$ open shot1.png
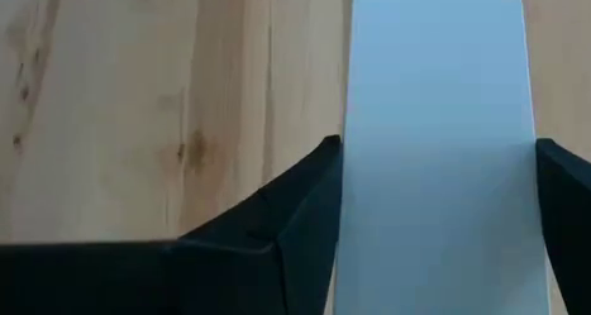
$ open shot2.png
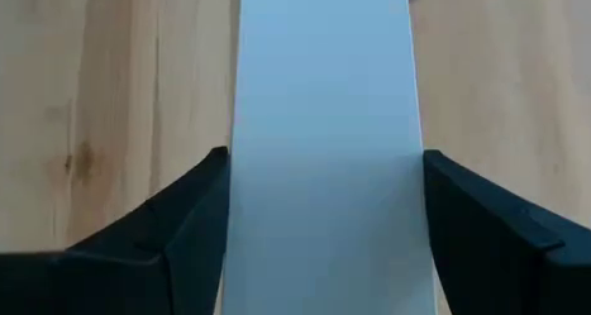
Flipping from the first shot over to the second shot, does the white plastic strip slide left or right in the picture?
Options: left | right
left
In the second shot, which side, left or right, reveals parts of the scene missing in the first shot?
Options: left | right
right
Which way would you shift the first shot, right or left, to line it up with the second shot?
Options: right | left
left
